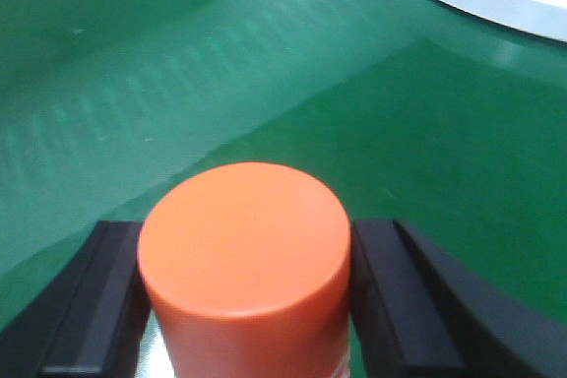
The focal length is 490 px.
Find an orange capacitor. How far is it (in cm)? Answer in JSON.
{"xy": [244, 247], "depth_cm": 9.5}
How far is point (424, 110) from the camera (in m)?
0.368
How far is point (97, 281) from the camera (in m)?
0.092
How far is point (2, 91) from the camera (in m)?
0.386
